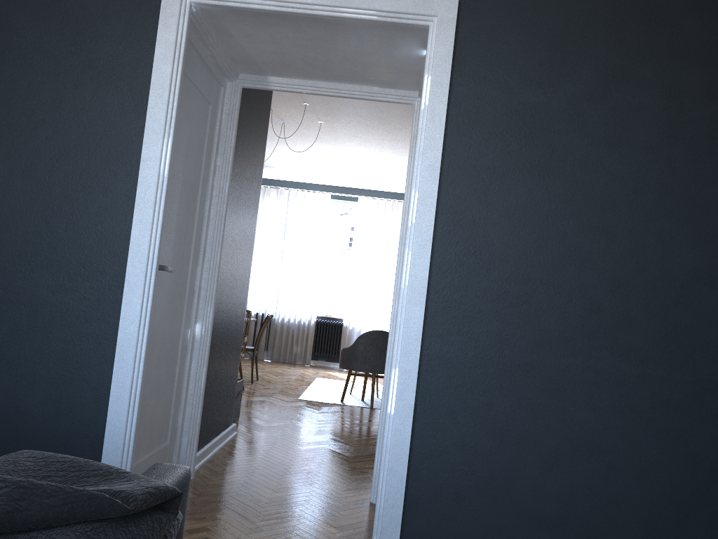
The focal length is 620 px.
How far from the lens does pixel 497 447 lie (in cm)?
239

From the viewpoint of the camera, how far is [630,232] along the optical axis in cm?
241

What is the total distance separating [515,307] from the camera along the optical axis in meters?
2.41

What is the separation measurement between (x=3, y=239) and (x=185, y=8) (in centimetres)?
118

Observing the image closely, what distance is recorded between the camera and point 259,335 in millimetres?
7249

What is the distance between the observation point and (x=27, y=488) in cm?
104

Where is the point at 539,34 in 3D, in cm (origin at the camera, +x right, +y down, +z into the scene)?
(71, -97, 246)

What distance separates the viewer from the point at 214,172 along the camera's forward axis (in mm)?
3372

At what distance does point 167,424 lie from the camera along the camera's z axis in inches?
124

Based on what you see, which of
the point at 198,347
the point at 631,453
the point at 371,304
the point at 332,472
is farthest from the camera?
the point at 371,304

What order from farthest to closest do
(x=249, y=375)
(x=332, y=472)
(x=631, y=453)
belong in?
(x=249, y=375) → (x=332, y=472) → (x=631, y=453)

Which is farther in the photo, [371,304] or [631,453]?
[371,304]

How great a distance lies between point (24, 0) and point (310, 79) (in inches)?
55.1

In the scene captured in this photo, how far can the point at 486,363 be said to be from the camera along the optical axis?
2.40 metres

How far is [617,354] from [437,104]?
3.91 feet

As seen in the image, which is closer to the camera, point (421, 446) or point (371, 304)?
point (421, 446)

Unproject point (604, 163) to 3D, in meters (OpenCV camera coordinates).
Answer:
(0.96, -0.45, 2.42)

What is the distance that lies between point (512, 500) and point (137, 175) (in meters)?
1.94

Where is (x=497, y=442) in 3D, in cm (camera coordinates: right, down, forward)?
(53, 63, 239)

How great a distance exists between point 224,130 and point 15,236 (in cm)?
129

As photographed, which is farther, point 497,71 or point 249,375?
point 249,375

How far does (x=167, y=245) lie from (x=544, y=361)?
172 cm

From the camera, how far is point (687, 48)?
2.43m
